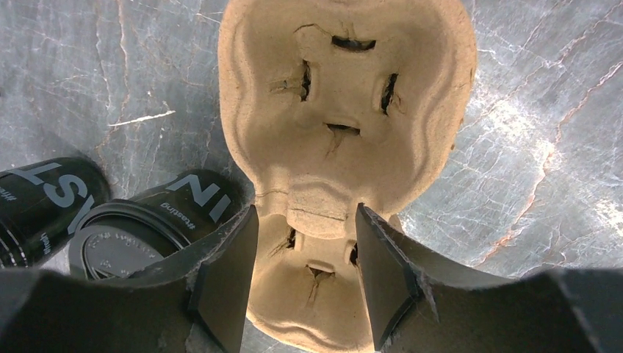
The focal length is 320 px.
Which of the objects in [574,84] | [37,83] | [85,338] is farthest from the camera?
[37,83]

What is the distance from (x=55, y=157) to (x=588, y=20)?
417 mm

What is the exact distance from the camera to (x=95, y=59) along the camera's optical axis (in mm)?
246

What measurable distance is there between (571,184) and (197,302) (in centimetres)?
23.9

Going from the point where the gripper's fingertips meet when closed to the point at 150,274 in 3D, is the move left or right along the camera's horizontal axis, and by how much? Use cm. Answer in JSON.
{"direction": "left", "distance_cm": 3.5}

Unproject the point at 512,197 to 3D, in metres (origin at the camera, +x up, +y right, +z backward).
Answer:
(-0.014, 0.139, -0.217)

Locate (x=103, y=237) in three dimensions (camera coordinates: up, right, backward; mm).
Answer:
(-33, -115, -175)

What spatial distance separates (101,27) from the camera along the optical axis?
9.21 inches

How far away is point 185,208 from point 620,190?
275mm

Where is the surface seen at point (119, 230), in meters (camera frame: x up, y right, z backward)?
(-0.028, -0.102, -0.169)

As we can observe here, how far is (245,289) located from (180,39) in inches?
7.45

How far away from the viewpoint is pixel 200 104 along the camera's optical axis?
9.52 inches

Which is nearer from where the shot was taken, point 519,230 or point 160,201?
point 160,201

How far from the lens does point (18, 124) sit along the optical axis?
293 millimetres

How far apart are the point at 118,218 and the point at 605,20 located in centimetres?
28.2

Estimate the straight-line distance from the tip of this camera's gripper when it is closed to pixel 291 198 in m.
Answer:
0.016

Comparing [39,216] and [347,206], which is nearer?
[347,206]

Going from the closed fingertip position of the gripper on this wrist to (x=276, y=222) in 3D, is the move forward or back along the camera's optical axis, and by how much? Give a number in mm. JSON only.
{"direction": "forward", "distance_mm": 57}

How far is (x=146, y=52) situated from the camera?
0.768 ft

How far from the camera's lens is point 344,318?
8.28 inches

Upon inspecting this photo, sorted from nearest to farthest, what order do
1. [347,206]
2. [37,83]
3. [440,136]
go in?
[440,136] → [347,206] → [37,83]

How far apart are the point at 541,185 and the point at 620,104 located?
2.37 inches

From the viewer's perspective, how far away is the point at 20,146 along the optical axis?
30.4 cm

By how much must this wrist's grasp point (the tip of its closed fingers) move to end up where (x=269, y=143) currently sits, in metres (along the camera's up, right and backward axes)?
(0.035, -0.020, -0.020)

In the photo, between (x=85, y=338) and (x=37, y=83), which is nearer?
(x=85, y=338)

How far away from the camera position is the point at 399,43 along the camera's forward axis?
0.149 meters

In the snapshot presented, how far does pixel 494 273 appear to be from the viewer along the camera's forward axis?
0.802 ft
